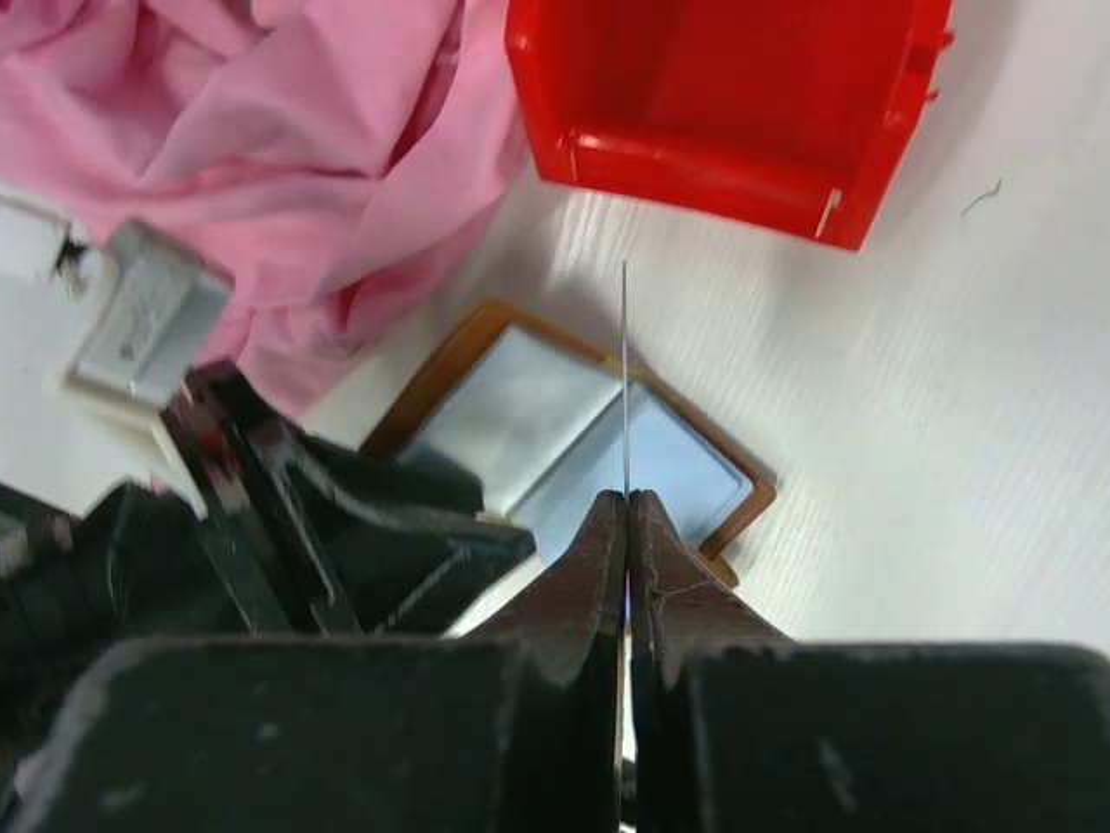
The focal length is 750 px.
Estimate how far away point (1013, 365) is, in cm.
28.9
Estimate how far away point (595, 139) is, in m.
0.255
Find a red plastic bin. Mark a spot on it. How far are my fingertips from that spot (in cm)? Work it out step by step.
Where the fingertips would meet: at (626, 504), depth: about 15.0 cm
Red plastic bin: at (732, 108), depth: about 28.3 cm
Ahead = object depth - fingertip depth = 28.3 - 15.0 = 13.3 cm
Right of the fingertips: about 3.9 cm
Down from the fingertips: about -13.4 cm
Total distance = sqrt(ahead^2 + right^2 + down^2) = sqrt(13.3^2 + 3.9^2 + (-13.4)^2) = 19.3 cm
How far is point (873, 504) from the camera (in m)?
0.318
